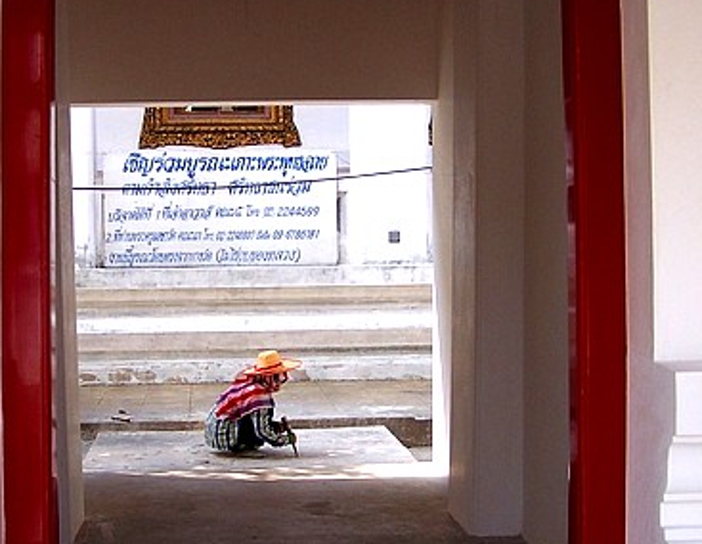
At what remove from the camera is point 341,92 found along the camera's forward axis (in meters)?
7.16

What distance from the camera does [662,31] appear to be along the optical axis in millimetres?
2425

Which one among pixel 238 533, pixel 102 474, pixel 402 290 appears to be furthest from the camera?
pixel 402 290

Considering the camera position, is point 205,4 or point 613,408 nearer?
point 613,408

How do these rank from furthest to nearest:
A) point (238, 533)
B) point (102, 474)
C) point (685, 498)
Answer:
point (102, 474), point (238, 533), point (685, 498)

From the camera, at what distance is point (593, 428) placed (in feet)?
8.46

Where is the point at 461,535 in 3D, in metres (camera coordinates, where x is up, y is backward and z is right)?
(-1.03, -5.22, 0.43)

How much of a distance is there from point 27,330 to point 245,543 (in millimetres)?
2603

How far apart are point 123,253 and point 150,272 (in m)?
0.54

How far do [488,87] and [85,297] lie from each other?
13.3 metres

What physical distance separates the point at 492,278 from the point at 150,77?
266 centimetres

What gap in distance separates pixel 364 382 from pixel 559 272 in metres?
11.1

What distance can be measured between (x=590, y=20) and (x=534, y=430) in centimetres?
275

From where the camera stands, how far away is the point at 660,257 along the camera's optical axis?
2416 millimetres

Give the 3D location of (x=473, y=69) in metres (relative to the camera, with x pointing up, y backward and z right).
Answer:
(0.80, -5.36, 0.49)

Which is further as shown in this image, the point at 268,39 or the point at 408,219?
the point at 408,219

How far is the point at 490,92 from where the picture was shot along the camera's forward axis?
524 cm

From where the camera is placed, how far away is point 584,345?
258cm

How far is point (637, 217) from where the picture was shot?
252cm

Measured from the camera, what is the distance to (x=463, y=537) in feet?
17.0

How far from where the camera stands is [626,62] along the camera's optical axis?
8.46 ft

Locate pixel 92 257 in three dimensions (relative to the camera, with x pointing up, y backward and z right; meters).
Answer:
(0.20, -18.56, -3.60)

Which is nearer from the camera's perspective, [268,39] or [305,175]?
[268,39]
